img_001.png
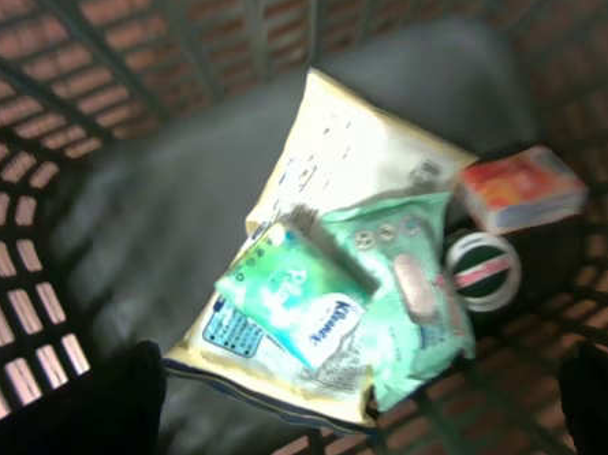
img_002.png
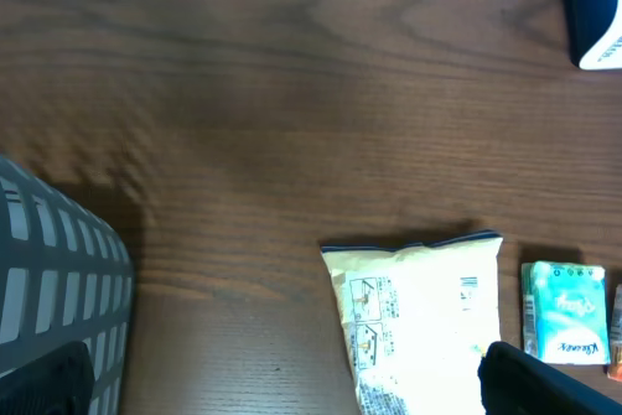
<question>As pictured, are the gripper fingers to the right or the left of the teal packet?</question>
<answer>left</answer>
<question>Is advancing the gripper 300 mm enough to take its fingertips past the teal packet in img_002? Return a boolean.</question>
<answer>true</answer>
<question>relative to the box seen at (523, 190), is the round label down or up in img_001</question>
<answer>down</answer>
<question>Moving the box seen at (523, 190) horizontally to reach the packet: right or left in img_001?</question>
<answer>left</answer>
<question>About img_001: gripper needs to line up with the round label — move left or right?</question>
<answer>right</answer>
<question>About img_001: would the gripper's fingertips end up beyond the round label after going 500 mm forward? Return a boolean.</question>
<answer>true</answer>
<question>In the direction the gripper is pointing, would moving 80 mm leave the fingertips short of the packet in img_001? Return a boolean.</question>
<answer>true</answer>
